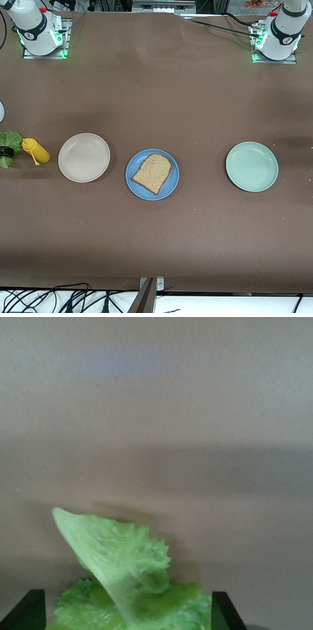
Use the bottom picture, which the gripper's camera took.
Relative to the gripper's fingertips, the ruffled green lettuce leaf at [126, 611] is positioned 0.003 m to the left, 0.009 m down and 0.000 m back.
